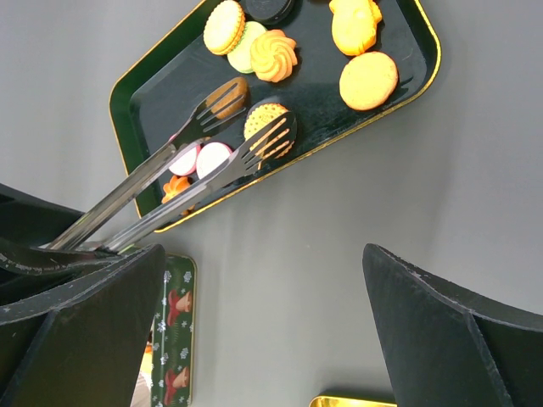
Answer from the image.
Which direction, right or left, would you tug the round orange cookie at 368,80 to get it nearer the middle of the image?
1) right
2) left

2

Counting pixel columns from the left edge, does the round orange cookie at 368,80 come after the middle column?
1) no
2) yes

2

